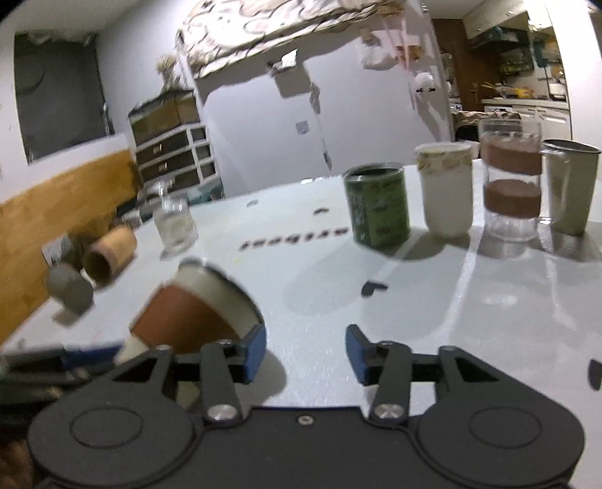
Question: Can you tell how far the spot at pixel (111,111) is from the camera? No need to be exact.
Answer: Looks like 129 centimetres.

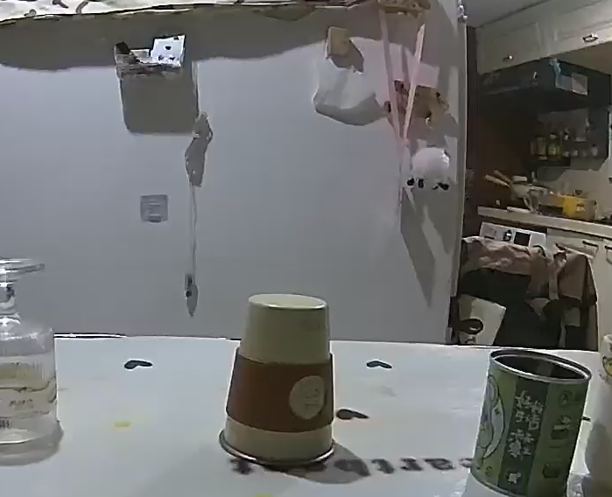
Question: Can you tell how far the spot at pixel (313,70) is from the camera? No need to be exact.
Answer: Looks like 133 centimetres.

